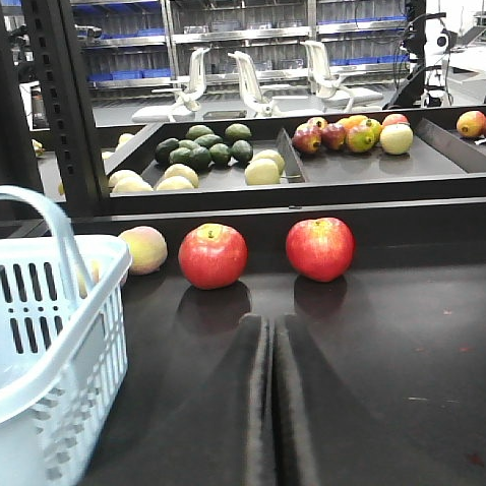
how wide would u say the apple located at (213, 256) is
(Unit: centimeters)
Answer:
9.7 cm wide.
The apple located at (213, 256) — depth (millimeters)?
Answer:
686 mm or so.
